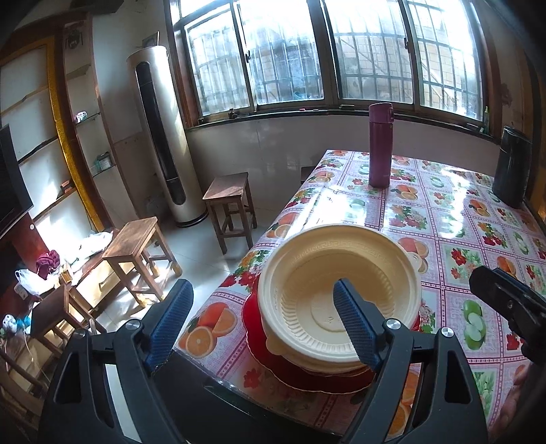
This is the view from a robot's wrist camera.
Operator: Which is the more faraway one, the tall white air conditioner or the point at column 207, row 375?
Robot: Looking at the tall white air conditioner and the point at column 207, row 375, the one further back is the tall white air conditioner.
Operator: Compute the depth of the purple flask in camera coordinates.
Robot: The purple flask lies at roughly 43.0 cm from the camera.
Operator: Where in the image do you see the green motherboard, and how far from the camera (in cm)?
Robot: I don't see any green motherboard in this image.
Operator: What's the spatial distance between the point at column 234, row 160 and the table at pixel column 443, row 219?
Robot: Measured in 3D, the distance from the point at column 234, row 160 to the table at pixel column 443, row 219 is 168.2 cm.
